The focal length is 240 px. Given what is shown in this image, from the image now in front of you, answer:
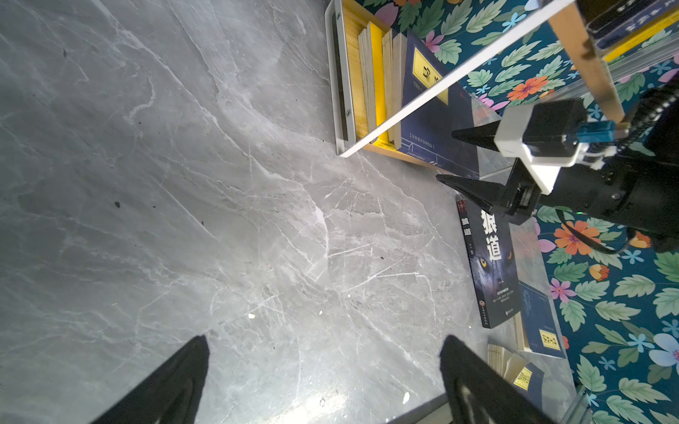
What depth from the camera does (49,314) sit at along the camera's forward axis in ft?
0.450

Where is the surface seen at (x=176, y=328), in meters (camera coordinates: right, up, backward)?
(-0.107, -0.076, -0.170)

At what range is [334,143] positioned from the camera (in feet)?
0.966

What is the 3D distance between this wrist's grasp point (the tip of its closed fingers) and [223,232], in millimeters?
142

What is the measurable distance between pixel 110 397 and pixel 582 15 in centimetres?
35.7

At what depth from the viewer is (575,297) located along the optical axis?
0.647m

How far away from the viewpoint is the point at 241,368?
0.615 feet

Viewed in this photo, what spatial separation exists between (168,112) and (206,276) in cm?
13.0

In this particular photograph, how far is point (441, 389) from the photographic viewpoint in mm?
313

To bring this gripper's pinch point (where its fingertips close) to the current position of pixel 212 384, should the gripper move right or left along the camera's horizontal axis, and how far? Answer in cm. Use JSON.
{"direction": "left", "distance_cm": 8.3}

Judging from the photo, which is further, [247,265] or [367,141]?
[367,141]

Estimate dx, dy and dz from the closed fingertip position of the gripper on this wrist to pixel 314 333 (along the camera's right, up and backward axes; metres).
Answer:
(-0.010, -0.056, -0.134)

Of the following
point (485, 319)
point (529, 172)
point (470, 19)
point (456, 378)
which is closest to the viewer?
point (456, 378)

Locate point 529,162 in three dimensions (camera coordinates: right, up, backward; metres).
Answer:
(0.171, 0.042, -0.198)

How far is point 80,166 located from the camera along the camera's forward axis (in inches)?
6.25

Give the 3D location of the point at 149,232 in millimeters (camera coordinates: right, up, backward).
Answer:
(-128, -12, -173)

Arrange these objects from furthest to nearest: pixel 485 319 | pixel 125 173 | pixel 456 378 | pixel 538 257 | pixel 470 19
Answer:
pixel 538 257 > pixel 470 19 > pixel 485 319 > pixel 125 173 > pixel 456 378

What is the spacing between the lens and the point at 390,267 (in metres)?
0.305

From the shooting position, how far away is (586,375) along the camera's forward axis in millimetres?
621

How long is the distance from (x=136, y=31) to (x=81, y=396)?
0.812ft

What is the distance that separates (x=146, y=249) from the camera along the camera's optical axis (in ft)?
0.556

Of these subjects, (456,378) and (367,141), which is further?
(367,141)

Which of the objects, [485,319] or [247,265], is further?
[485,319]

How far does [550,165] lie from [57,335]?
359 millimetres

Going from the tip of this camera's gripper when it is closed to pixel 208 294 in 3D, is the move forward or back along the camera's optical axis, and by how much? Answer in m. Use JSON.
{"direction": "forward", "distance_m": 0.091}

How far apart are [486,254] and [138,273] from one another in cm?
50.5

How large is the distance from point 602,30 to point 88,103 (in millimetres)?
345
